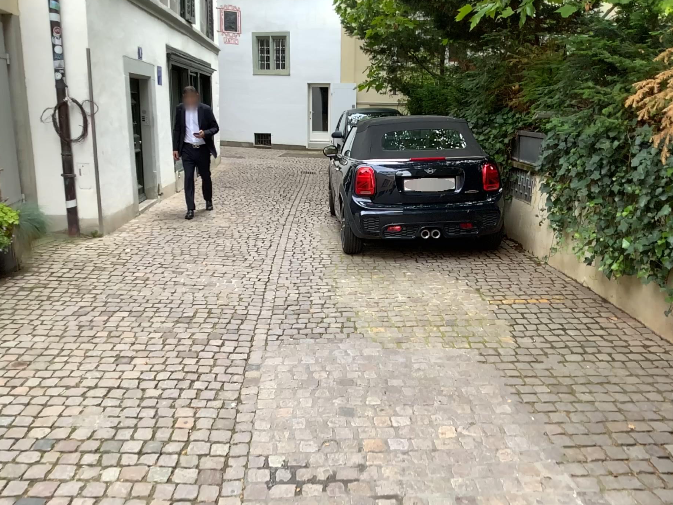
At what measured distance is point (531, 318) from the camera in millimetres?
4377

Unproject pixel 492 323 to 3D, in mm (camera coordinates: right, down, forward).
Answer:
(1131, 514, 4272)

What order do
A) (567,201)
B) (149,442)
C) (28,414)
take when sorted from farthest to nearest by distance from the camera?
(567,201) → (28,414) → (149,442)

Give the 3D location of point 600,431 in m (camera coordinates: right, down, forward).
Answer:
(1.27, 0.86, 2.84)

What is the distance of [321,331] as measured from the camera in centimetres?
412

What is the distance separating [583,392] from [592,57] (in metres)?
2.51

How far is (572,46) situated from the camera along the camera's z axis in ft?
14.6

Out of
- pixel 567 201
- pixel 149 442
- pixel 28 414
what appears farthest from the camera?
pixel 567 201

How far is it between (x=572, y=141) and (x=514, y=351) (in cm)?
184

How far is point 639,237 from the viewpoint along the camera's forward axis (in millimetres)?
3723

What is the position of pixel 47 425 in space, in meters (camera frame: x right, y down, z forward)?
(-1.39, 0.83, 2.80)

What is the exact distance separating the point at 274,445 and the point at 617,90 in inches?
125

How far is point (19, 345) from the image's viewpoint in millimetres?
3726

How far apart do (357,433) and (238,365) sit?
1045 mm

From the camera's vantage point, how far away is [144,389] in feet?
10.5

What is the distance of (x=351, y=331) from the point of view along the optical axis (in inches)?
162

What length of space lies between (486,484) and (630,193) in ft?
8.13

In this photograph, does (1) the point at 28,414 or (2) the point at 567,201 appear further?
(2) the point at 567,201

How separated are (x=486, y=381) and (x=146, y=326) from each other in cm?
234

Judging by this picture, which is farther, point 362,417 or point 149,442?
point 362,417

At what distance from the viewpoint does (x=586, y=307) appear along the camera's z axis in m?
4.61

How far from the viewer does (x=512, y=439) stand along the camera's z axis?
9.05 ft
